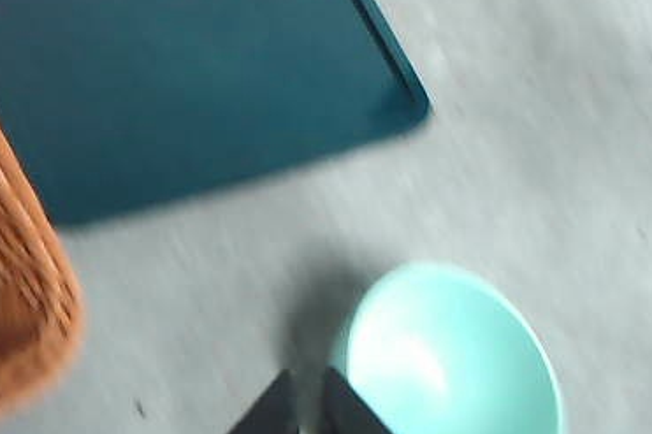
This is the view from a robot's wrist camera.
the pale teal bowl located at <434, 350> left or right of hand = right
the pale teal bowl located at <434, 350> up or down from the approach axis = down
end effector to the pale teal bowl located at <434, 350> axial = 26.2 centimeters
